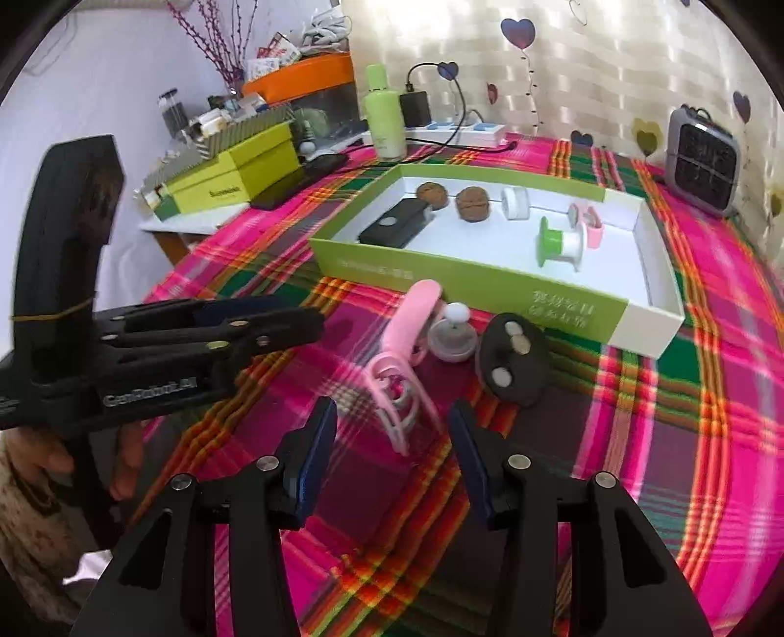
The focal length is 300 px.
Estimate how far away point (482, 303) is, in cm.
16.5
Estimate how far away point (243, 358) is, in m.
0.104
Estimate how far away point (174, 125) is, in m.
0.611
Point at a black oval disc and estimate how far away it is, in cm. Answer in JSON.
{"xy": [512, 363], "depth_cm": 12.2}
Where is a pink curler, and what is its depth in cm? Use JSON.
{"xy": [402, 363], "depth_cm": 13.8}
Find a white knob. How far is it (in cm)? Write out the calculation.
Position in the image: (453, 333)
Endpoints: (452, 303), (452, 362)
Size in pixels = 362 - 303 = 59 px
True size ≈ 2.9 cm
Depth = focal length × true size / size in pixels = 300 × 2.9 / 59 = 14.7 cm
